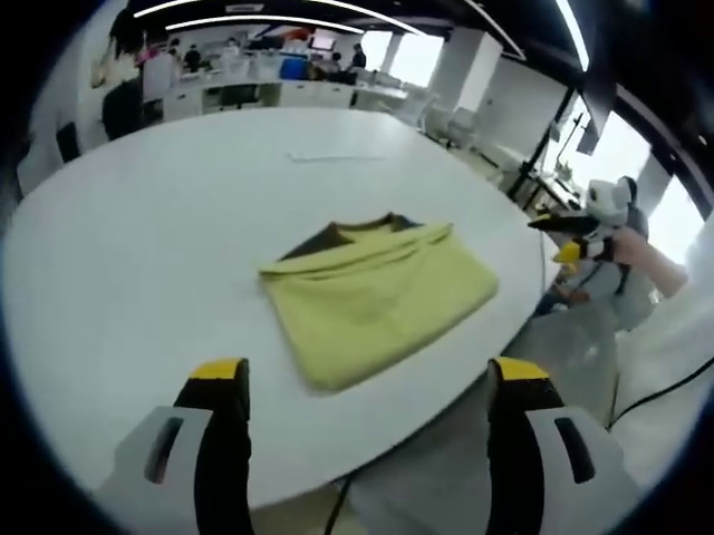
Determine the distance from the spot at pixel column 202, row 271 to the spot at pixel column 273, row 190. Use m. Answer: 0.223 m
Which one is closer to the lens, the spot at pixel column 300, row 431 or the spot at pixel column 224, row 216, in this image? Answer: The spot at pixel column 300, row 431
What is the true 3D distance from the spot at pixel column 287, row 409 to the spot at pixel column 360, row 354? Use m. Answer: 0.099 m
